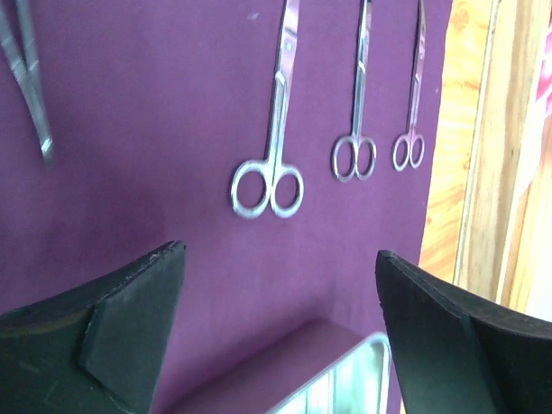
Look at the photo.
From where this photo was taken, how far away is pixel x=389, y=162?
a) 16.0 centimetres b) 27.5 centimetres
b
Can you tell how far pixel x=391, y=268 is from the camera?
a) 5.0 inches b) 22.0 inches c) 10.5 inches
a
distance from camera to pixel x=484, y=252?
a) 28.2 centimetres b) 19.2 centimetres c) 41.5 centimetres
c
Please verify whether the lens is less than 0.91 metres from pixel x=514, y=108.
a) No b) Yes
b
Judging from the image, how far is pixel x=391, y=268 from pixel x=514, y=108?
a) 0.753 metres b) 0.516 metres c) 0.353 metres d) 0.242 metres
c
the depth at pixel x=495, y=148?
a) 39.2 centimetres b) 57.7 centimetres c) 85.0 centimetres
a
